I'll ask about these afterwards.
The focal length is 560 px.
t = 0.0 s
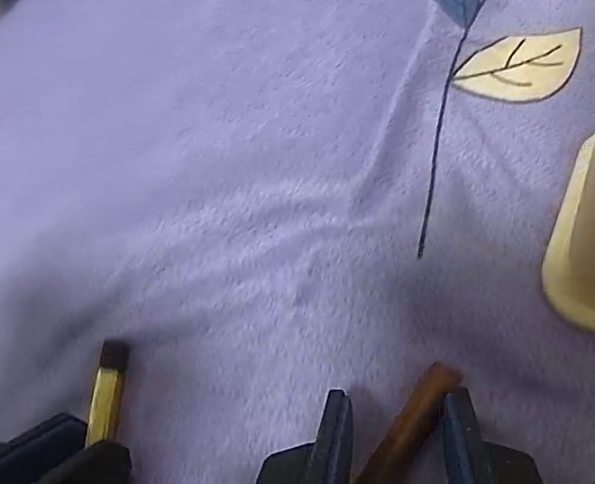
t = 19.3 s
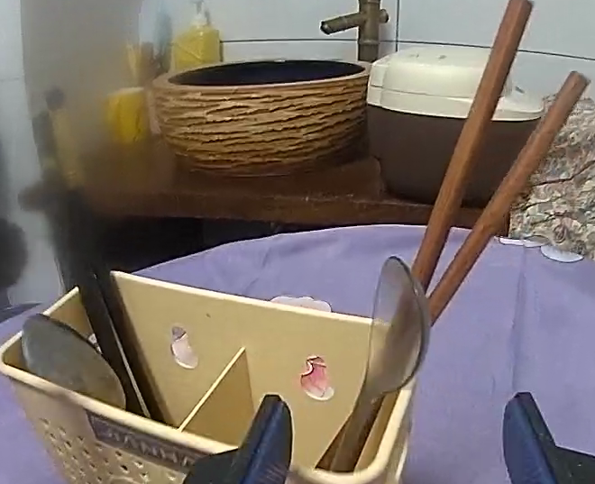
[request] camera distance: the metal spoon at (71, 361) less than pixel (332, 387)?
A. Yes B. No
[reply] A.
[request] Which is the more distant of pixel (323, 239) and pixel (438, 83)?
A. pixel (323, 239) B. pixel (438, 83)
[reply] B.
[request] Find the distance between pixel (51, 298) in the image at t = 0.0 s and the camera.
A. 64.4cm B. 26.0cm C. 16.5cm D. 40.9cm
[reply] C.
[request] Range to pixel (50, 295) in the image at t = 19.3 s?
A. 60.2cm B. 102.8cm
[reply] B.
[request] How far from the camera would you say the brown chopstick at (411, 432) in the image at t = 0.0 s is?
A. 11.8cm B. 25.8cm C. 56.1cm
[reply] A.
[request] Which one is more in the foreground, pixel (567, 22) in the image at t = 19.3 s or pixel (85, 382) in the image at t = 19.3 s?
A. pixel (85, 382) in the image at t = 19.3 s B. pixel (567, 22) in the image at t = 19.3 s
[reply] A.
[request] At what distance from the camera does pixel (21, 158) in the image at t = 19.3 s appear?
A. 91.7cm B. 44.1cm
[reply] A.
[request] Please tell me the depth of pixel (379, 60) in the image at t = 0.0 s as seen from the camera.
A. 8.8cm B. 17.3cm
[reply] B.
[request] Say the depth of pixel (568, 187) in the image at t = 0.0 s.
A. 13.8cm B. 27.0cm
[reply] A.
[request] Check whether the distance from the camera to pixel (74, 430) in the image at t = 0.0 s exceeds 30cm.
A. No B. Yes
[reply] A.
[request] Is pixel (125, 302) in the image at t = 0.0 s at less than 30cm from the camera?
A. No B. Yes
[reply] B.
